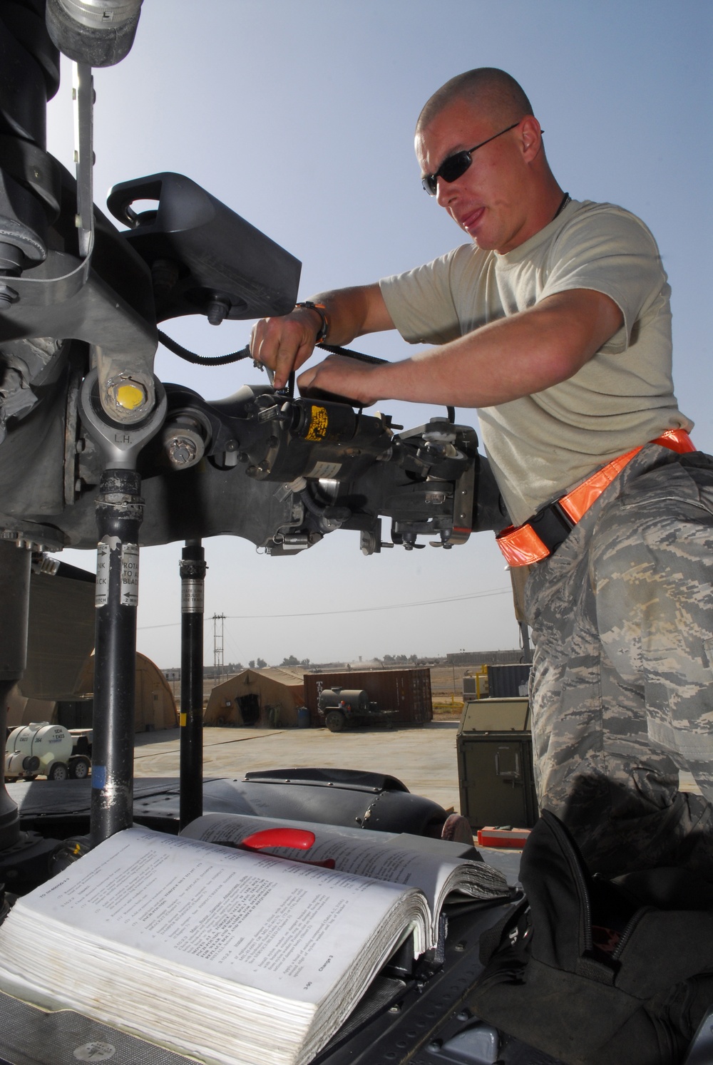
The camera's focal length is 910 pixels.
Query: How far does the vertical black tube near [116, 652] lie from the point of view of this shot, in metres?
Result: 0.901 metres.
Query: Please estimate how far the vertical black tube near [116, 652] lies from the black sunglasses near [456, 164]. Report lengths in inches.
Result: 29.0 inches.
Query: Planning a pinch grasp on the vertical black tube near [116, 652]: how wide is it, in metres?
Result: 0.041 metres.
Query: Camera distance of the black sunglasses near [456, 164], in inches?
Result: 45.6 inches.
